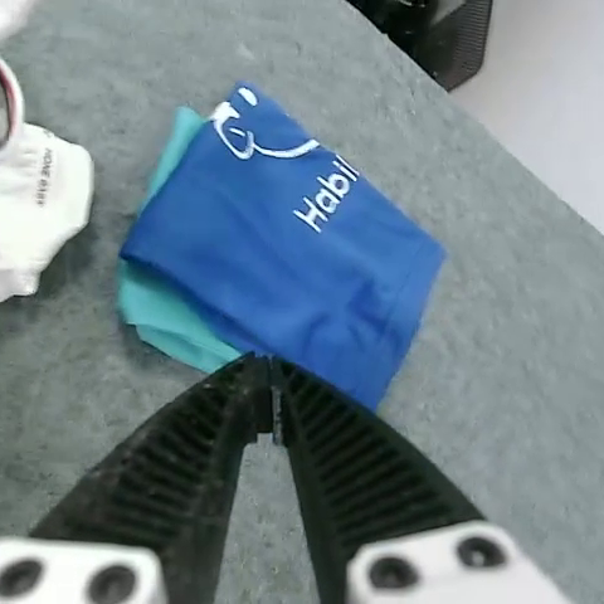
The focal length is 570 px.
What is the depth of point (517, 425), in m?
0.449
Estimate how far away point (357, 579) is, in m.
0.073
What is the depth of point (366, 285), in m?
0.354
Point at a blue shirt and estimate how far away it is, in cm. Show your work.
Pixel: (279, 264)
Edges: (178, 164), (409, 346)
Apparent span = √((409 - 178)² + (346 - 164)²) = 294 px
Real span ≈ 17.5 cm
Distance from the camera = focal length × real span / apparent span = 570 × 17.5 / 294 = 33.9 cm
